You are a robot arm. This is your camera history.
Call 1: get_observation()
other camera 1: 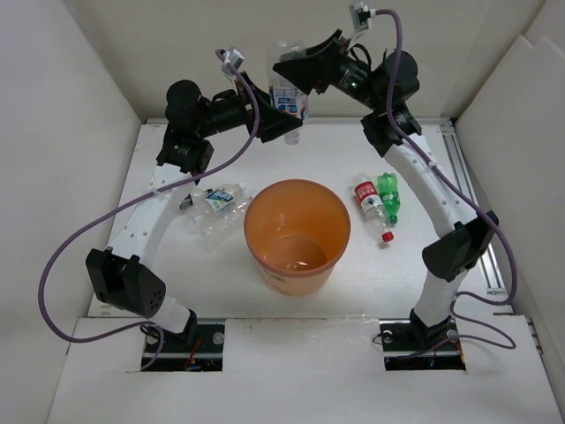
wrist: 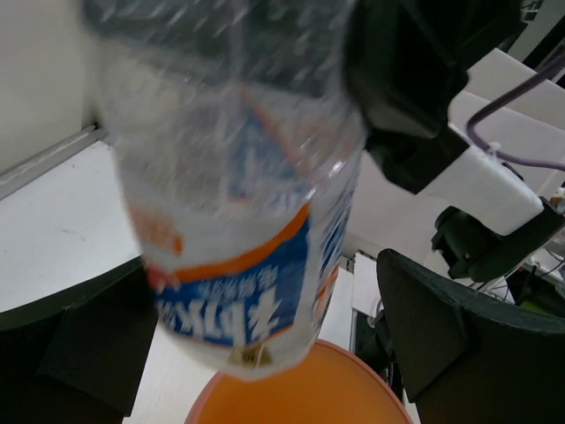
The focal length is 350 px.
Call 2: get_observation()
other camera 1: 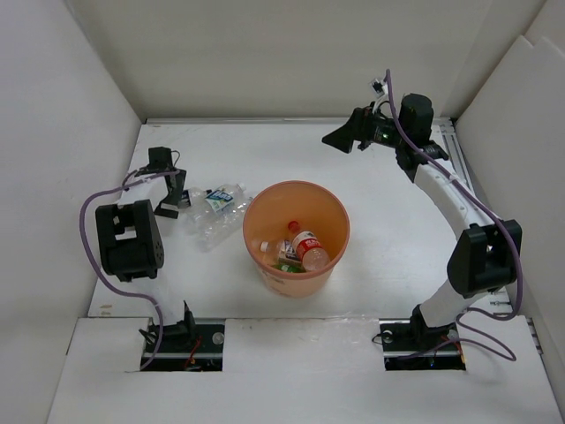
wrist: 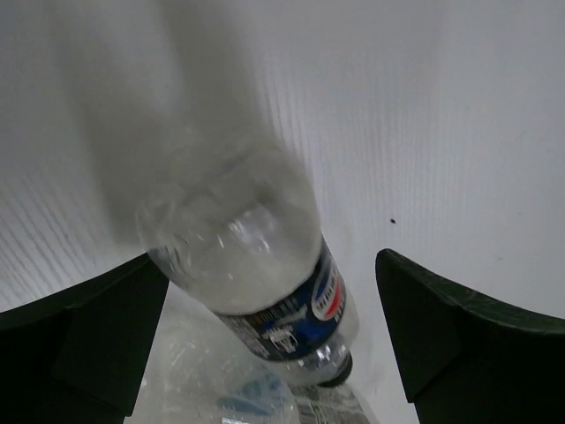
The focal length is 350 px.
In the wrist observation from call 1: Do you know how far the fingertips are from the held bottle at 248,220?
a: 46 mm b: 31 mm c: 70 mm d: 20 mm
c
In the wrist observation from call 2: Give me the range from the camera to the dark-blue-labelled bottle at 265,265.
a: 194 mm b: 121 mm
b
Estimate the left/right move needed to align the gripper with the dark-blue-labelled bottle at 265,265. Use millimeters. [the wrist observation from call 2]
left: 1 mm
